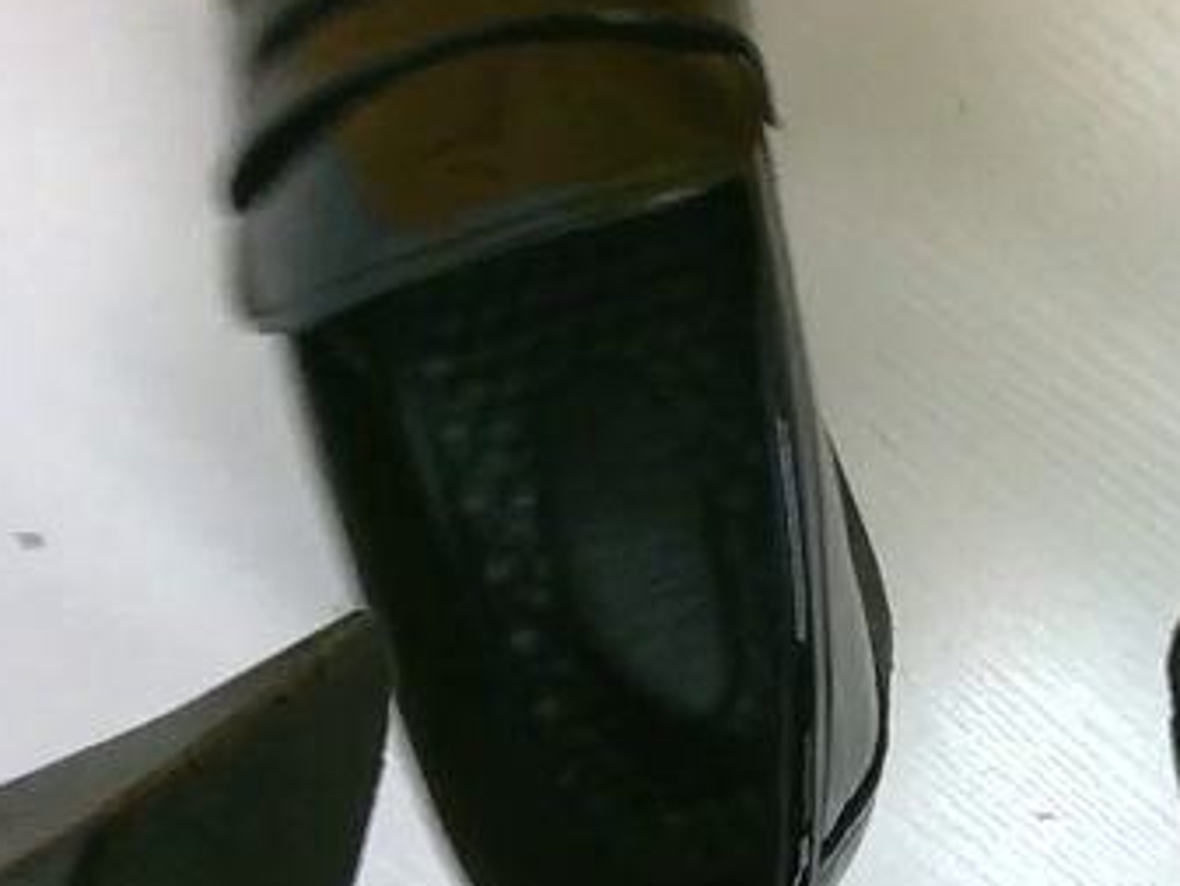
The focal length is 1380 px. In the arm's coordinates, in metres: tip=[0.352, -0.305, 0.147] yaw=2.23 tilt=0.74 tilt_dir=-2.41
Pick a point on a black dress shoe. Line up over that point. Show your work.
Black dress shoe: pixel (597, 173)
Going straight down, the gripper lands at: (792, 544)
Error right in the image ≈ -0.027 m
Error up in the image ≈ 0.053 m
Image right, in the arm's axes = (cos(yaw), sin(yaw)) = (cos(2.23), sin(2.23)) = (-0.612, 0.790)
Image up, in the arm's axes = (-sin(yaw), cos(yaw)) = (-0.790, -0.612)
Move = error right × image right + error up × image up = -0.027 × (-0.612, 0.790) + 0.053 × (-0.790, -0.612) = (-0.025, -0.054) m
Goal = tip + move = (0.352, -0.305) + (-0.025, -0.054) = (0.327, -0.359) m
Length of the move = √((-0.025)² + (-0.054)²) = 0.060 m
Lined up before the move (within 0.02 m)? 0.060 ≥ 0.02, so no
